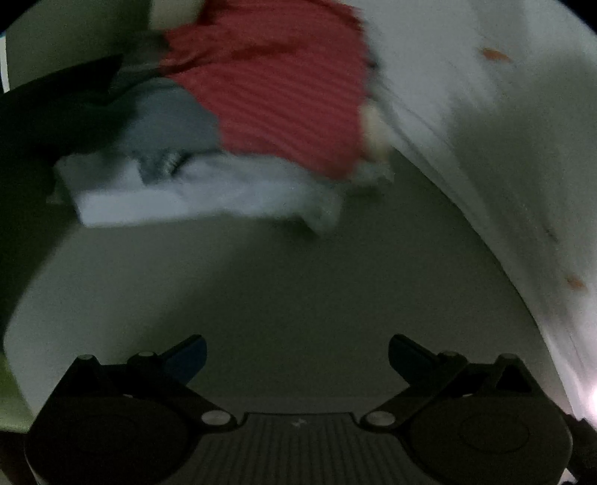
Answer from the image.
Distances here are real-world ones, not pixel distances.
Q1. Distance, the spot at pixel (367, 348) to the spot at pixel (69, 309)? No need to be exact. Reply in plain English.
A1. About 291mm.

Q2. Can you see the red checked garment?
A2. Yes

